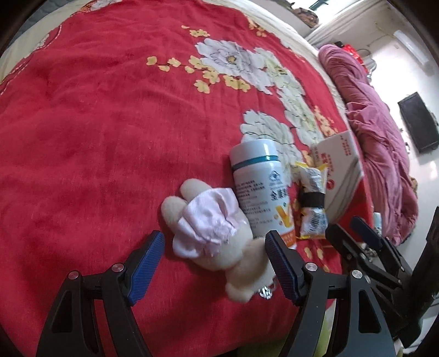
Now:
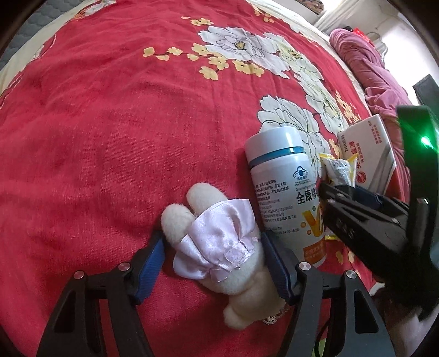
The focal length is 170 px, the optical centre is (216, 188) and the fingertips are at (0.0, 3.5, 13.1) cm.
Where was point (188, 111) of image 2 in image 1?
[183, 119]
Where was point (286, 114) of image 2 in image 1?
[265, 127]
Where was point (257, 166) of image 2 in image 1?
[239, 169]
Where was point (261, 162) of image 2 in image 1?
[242, 166]
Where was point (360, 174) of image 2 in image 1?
[329, 182]
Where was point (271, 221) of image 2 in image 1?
[250, 213]
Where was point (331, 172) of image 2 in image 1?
[306, 179]
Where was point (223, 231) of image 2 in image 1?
[211, 211]
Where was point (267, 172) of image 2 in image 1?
[247, 174]
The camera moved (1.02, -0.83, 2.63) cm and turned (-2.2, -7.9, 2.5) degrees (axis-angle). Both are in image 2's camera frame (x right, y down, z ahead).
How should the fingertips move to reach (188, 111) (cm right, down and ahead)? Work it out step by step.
Match in image 1: (183, 119)
Lens distortion: small
Corrected for the turn = (183, 119) rotated by (2.2, 7.9, -2.5) degrees = (203, 114)
Disparity in x = 203 − 188 = 15 px
Pixels from centre = 203 − 216 = -13 px
Depth = (focal length × move right − pixels from centre × move ahead) ÷ disparity = (170 × 1.02 − (-13) × 2.63) ÷ 15 = (173.4 − (-34.19)) ÷ 15 = 207.59 ÷ 15 = 13.8 cm
Right of the camera ≈ -2.4 cm
Down from the camera ≈ -6.8 cm
From the fingertips = (right, down, depth) − fingertips = (-2.4, -6.8, 13.8) − (0.0, 3.5, 13.1) = (-2.4, -10.3, 0.7) cm
Would closing now pinch that exact spot? no
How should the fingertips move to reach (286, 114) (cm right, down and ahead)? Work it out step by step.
Match in image 1: (265, 127)
Lens distortion: too large to triangulate
Estimated depth ≈ 16.9 cm
Right of the camera ≈ 8.0 cm
Down from the camera ≈ -8.5 cm
From the fingertips = (right, down, depth) − fingertips = (8.0, -8.5, 16.9) − (0.0, 3.5, 13.1) = (8.0, -12.0, 3.8) cm
Would closing now pinch that exact spot? no
